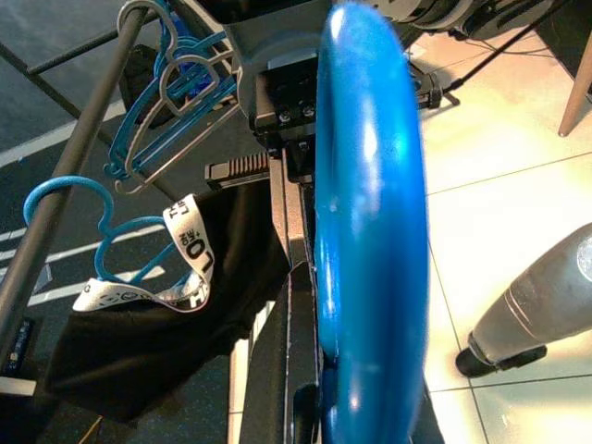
the blue hook at 369,231 depth (from camera): 5.6 cm
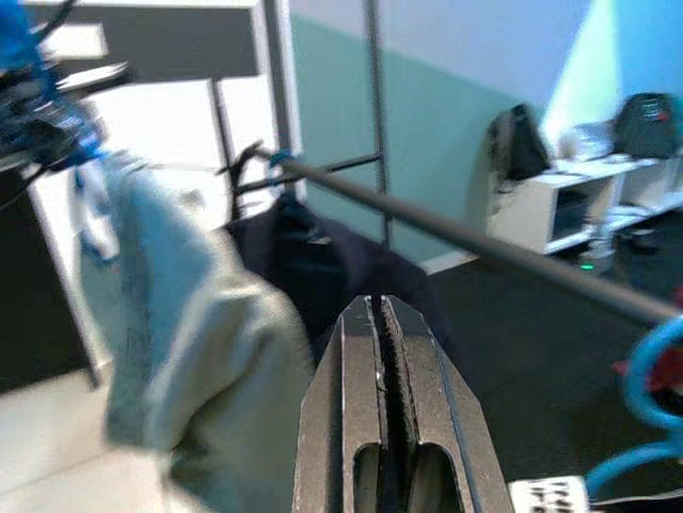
the surface at 314,393 depth (from camera): 7.6 cm
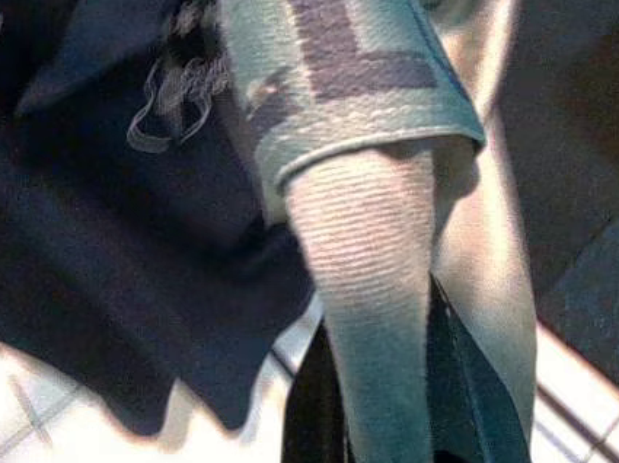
the grey-green garment at 347,96 depth (from camera): 7.2 cm
